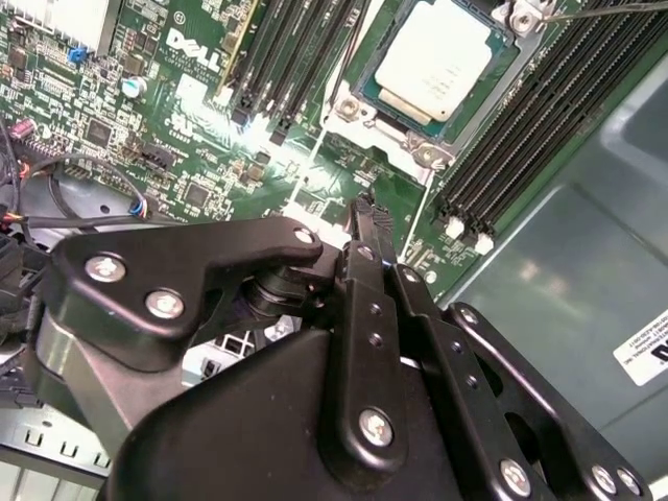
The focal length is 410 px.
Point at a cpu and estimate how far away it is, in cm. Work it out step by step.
Pixel: (438, 57)
Edge pixels: (398, 32), (475, 81)
Size in pixels = √((475 - 398)² + (81 - 32)²) = 91 px
Actual size ≈ 4.2 cm
Distance from the camera = focal length · actual size / size in pixels = 410 · 4.2 / 91 = 18.9 cm
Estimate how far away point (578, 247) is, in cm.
18.7
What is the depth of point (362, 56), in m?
0.191
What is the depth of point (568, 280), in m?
0.184
